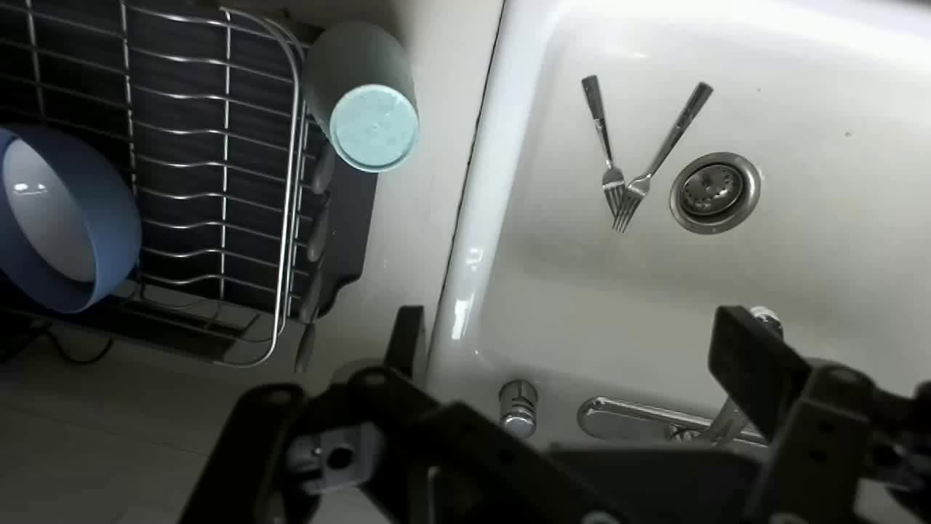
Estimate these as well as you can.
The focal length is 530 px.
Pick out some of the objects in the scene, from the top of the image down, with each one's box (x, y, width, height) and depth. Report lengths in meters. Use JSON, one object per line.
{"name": "white sink", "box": [428, 0, 503, 443], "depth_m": 0.641}
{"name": "metal dish rack", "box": [0, 0, 375, 367], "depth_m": 0.526}
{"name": "black drying mat", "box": [0, 0, 375, 316], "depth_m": 0.490}
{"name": "light green cup", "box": [303, 22, 116, 150], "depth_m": 0.315}
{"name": "silver fork", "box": [581, 75, 45, 145], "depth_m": 0.712}
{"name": "silver fork", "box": [613, 82, 100, 150], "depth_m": 0.712}
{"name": "blue bowl", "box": [0, 125, 141, 188], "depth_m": 0.448}
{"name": "metal sink drain", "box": [670, 152, 91, 82], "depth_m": 0.715}

